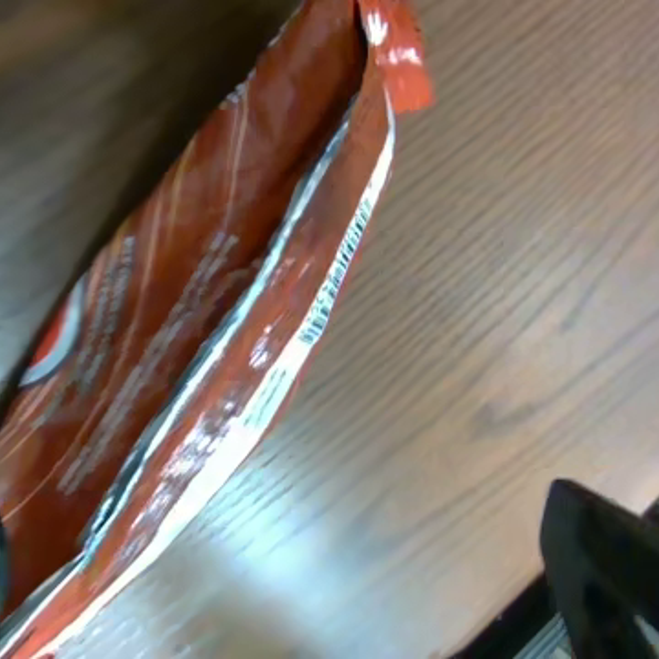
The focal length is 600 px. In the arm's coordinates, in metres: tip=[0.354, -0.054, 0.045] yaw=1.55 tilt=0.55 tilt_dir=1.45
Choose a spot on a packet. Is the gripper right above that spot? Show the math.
Packet: pixel (176, 346)
Where the gripper would land: (196, 466)
Error right in the picture ≈ 0.002 m
Error up in the picture ≈ 0.020 m
Picture right, in the arm's axes = (cos(yaw), sin(yaw)) = (cos(1.55), sin(1.55)) = (0.021, 1.000)
Picture up, in the arm's axes = (-sin(yaw), cos(yaw)) = (-1.000, 0.021)
Move = error right × picture right + error up × picture up = 0.002 × (0.021, 1.000) + 0.020 × (-1.000, 0.021) = (-0.020, 0.002) m
New position = tip + move = (0.354, -0.054) + (-0.020, 0.002) = (0.334, -0.052) m
Length of the move = √((-0.020)² + 0.002²) = 0.02010 m
Lined up (within 0.02 m)? 0.02010 ≥ 0.02, so no
